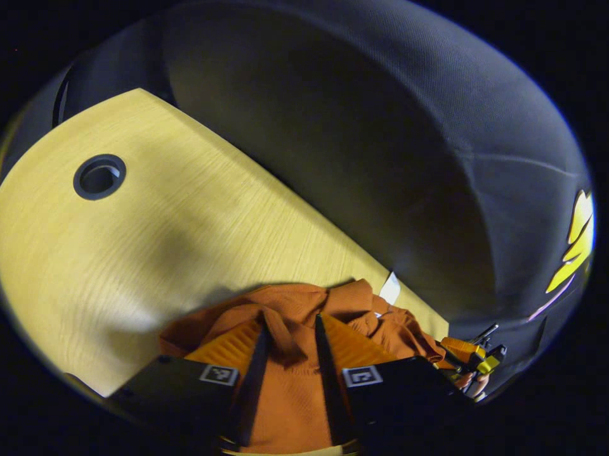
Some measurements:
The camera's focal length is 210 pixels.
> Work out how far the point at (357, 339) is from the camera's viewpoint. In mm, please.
94 mm.
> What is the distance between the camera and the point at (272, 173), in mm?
212 mm.
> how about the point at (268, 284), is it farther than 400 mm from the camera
No.
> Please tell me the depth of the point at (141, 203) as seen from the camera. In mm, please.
120 mm.
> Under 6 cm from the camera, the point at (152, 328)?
No.
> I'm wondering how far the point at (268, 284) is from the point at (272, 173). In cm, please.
13.2 cm.
